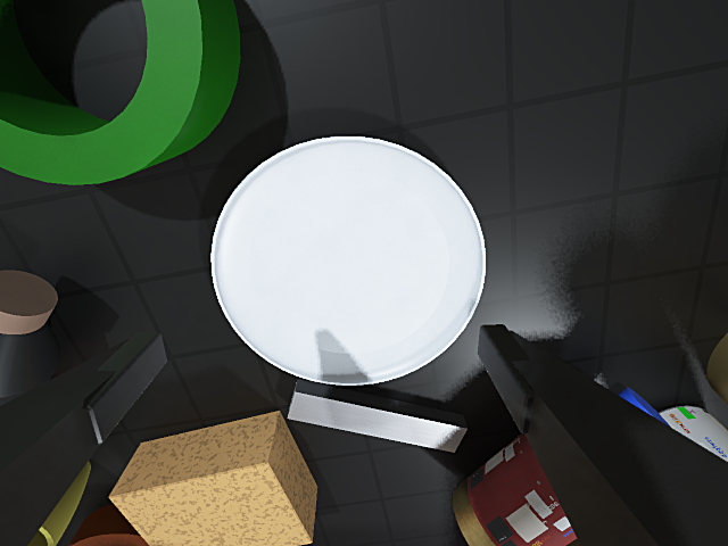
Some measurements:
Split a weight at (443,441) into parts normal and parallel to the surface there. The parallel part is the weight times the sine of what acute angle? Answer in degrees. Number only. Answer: 0
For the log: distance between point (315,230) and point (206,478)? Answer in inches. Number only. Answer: 6.2
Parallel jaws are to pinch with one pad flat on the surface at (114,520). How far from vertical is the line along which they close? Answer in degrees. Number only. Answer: 90
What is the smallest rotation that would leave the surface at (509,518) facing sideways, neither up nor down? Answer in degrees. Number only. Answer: 41
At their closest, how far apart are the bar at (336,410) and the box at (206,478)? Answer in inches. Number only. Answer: 0.3
